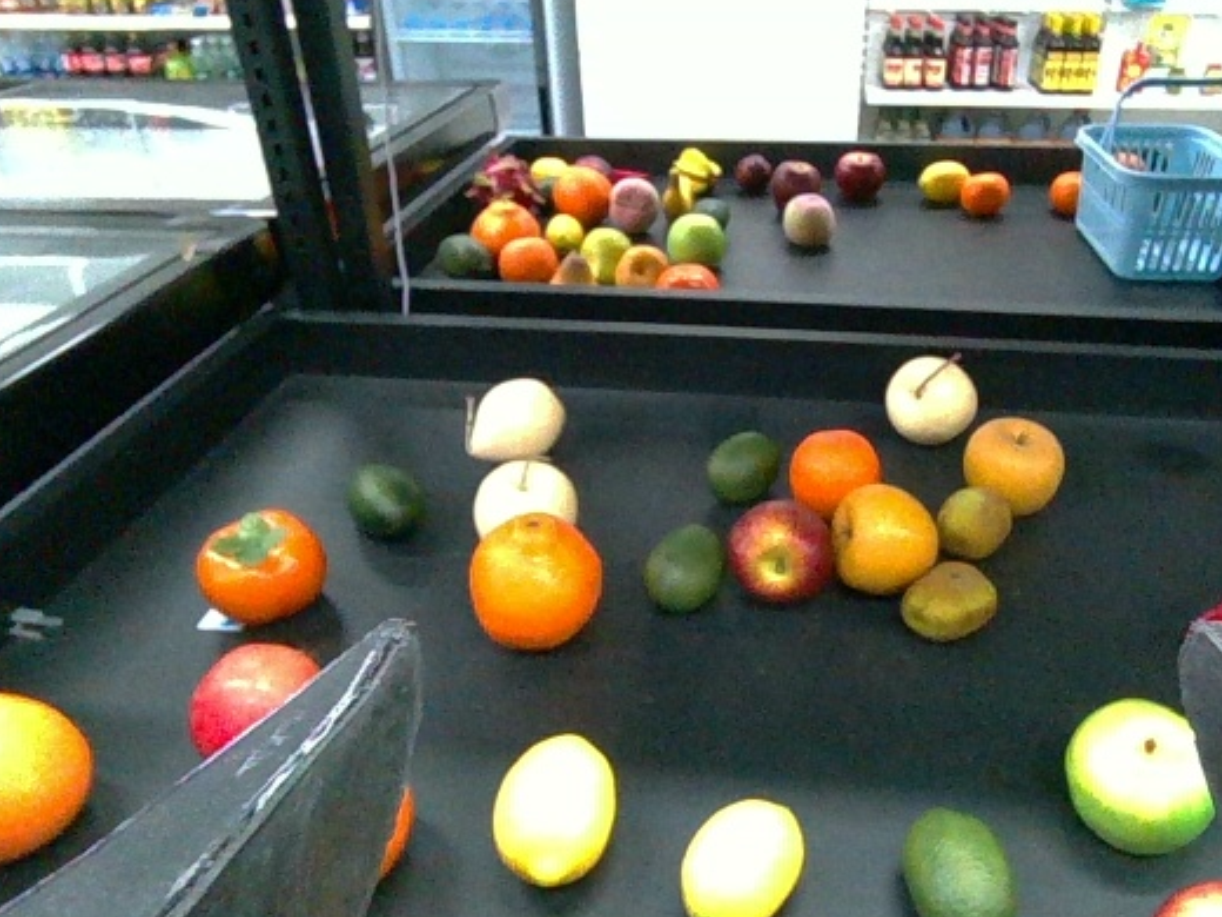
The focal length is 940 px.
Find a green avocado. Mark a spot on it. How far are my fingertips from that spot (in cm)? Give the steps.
Where the fingertips would meet: pixel (790, 656), depth ≈ 10.0 cm
Green avocado: pixel (959, 880), depth ≈ 48.6 cm
Ahead = object depth - fingertip depth = 48.6 - 10.0 = 38.6 cm
Right of the fingertips ≈ 11.9 cm
Down from the fingertips ≈ 20.4 cm
Distance = √(ahead² + right² + down²) = √(38.6² + 11.9² + 20.4²) = 45.3 cm
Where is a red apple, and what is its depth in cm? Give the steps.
Position in the image: (779, 549)
Opposite edges: (781, 499), (781, 603)
Apparent span = 603 - 499 = 104 px
Physical span ≈ 7.9 cm
Depth = focal length × physical span / apparent span = 940 × 7.9 / 104 = 71.4 cm
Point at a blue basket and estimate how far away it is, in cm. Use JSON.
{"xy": [1166, 196], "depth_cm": 123.0}
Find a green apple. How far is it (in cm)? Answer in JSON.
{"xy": [1136, 774], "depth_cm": 52.9}
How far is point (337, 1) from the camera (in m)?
0.967
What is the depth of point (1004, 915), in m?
0.479
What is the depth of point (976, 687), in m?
0.652
